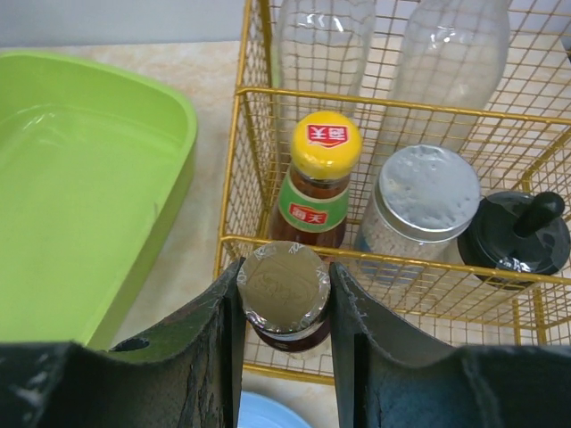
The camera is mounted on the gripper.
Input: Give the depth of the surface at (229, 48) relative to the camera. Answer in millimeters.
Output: Roughly 522 mm
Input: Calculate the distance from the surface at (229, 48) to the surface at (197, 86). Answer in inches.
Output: Roughly 2.9 in
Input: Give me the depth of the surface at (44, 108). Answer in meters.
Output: Roughly 0.466 m
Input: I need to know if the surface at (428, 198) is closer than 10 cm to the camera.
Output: No
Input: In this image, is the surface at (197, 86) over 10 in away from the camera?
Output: Yes
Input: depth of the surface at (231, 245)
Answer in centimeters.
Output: Roughly 24.6 cm
